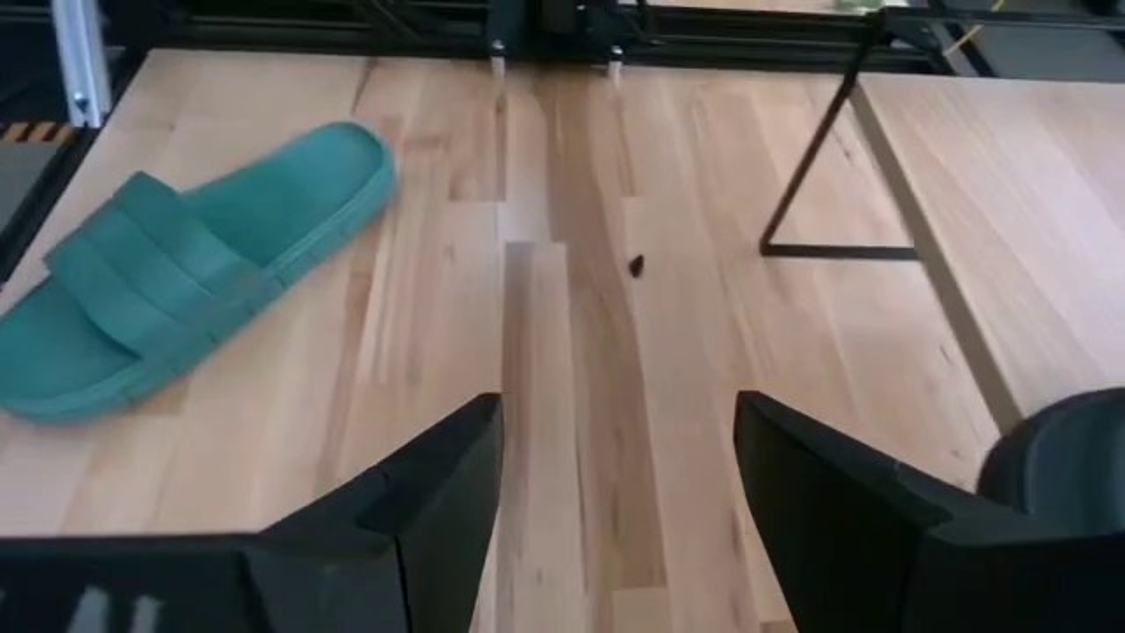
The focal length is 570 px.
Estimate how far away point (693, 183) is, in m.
0.458
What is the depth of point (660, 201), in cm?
44.4
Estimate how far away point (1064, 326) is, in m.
0.216
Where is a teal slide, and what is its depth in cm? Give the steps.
Position in the image: (185, 264)
Edge pixels: (120, 187), (237, 329)
Span in the image = sqrt((237 - 120)**2 + (329 - 187)**2) = 184 px
Actual span ~ 10.4 cm
Depth = focal length * actual span / span in the image = 570 * 10.4 / 184 = 32.2 cm
